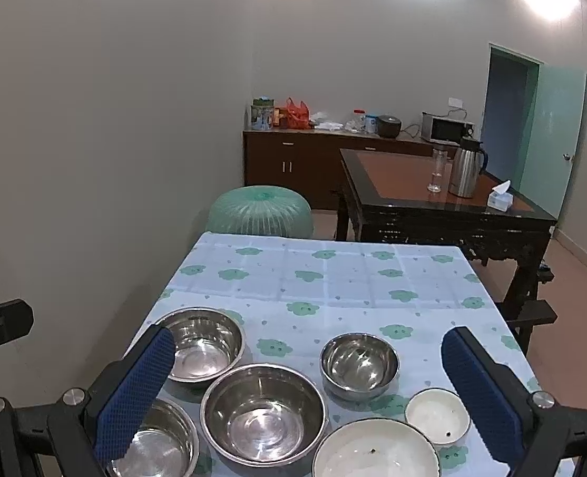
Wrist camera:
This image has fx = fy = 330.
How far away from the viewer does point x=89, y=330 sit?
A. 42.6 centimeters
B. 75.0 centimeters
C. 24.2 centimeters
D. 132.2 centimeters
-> B. 75.0 centimeters
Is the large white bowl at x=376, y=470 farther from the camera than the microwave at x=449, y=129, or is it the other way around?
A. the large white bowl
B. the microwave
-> B. the microwave
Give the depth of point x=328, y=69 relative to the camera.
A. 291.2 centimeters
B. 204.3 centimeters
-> A. 291.2 centimeters
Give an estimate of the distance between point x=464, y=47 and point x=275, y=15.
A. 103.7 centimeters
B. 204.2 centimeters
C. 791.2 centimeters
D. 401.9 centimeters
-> B. 204.2 centimeters
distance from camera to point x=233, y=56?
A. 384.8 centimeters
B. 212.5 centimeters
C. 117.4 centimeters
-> B. 212.5 centimeters
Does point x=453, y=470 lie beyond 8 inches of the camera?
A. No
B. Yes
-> B. Yes
